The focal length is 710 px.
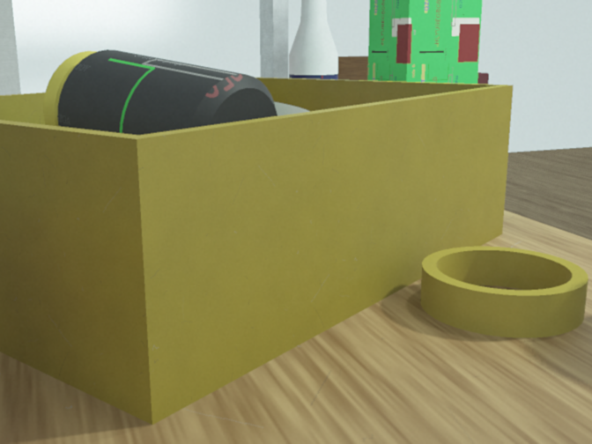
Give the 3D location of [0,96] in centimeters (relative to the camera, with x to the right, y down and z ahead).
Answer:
(-20.5, -8.7, 48.6)

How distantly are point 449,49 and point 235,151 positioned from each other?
0.386 metres

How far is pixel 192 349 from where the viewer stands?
309mm

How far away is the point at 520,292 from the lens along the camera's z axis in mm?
386

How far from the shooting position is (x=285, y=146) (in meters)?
0.341

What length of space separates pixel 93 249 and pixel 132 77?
116 mm

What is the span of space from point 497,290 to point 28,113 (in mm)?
342

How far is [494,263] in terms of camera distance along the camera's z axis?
46.4cm

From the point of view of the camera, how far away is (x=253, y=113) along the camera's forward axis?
1.198 feet

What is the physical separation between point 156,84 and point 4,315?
0.140m

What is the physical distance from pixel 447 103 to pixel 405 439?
0.255m

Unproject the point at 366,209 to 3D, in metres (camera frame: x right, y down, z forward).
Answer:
(0.041, -0.007, 0.411)

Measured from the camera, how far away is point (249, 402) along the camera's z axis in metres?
0.316

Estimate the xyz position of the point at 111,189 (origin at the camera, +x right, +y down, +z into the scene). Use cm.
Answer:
(-7.4, -1.3, 28.2)

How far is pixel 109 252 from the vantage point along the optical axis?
0.291 meters

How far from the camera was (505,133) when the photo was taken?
0.562 meters

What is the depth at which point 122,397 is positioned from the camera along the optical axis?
1.003 ft

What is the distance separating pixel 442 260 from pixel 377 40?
0.946ft
